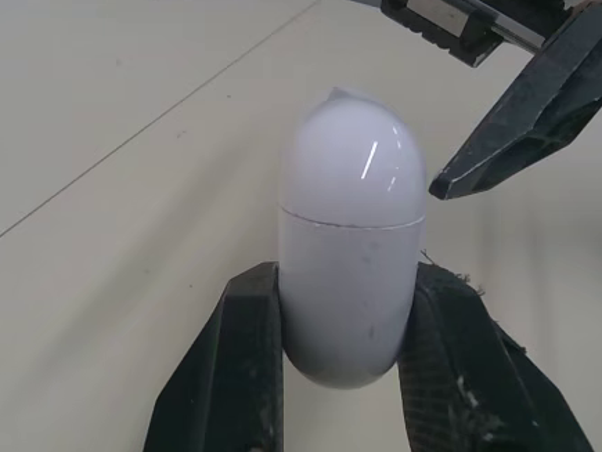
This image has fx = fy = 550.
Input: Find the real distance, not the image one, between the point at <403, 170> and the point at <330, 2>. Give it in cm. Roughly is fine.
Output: About 63 cm.
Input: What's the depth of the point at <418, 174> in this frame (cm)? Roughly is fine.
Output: It's roughly 8 cm from the lens.
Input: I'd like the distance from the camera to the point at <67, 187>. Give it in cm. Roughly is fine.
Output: The point at <67, 187> sits about 30 cm away.
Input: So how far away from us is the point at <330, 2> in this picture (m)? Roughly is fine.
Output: Depth: 0.65 m.
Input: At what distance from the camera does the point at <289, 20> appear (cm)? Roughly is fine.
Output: About 59 cm from the camera.
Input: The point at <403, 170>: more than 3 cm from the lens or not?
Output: Yep
